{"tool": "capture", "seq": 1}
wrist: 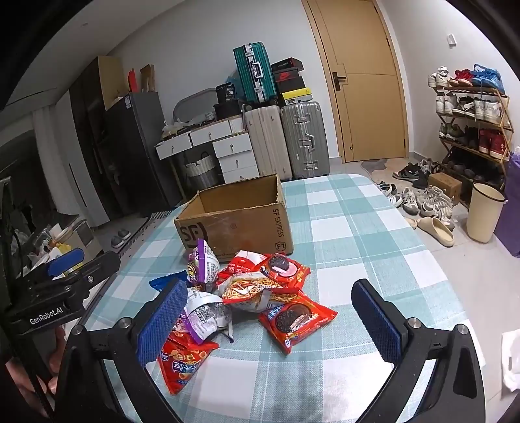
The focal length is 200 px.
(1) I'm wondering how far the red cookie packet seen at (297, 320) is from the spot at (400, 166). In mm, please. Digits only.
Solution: 2419
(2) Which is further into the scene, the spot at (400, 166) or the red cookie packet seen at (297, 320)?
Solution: spot at (400, 166)
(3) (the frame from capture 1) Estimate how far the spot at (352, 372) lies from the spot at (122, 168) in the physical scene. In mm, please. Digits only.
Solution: 2791
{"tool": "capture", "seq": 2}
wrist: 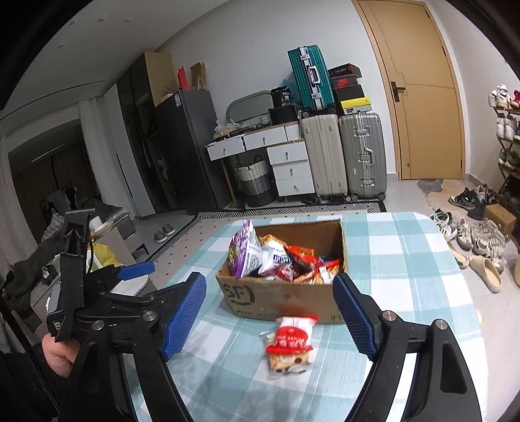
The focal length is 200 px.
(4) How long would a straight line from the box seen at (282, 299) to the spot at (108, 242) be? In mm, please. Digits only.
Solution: 1443
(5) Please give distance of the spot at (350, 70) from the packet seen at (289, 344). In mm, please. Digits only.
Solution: 2031
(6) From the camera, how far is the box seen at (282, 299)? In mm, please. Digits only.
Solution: 293
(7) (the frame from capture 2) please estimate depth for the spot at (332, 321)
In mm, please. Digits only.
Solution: 293
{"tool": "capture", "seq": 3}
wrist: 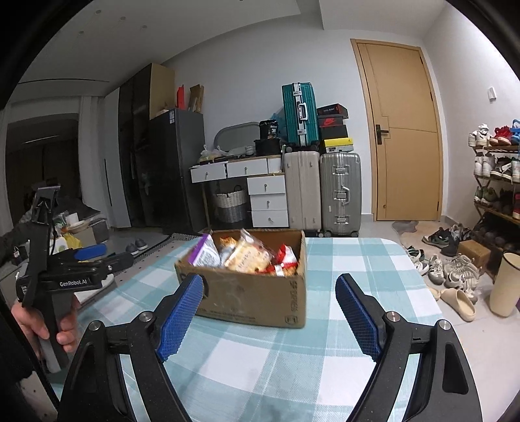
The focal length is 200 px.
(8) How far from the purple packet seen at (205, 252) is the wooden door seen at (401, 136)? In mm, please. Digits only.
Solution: 2541
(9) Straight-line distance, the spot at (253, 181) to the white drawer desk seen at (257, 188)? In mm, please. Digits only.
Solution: 74
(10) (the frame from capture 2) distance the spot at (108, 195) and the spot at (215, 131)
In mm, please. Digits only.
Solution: 2322
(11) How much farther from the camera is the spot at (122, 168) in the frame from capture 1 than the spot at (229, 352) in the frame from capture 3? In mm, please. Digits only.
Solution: 1692
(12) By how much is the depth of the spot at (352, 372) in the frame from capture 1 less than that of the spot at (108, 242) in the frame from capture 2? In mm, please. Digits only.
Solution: 933
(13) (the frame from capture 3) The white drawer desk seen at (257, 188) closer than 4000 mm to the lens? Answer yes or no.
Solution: Yes.
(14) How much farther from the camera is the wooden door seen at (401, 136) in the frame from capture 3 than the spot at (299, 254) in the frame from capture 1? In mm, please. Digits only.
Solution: 1482
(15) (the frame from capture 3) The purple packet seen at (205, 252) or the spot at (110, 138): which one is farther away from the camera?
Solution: spot at (110, 138)
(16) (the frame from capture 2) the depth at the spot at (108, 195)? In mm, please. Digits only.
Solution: 2613
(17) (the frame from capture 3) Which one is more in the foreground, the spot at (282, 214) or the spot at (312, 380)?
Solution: spot at (312, 380)
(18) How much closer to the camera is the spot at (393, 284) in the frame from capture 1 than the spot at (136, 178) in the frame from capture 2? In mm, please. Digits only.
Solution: 2413
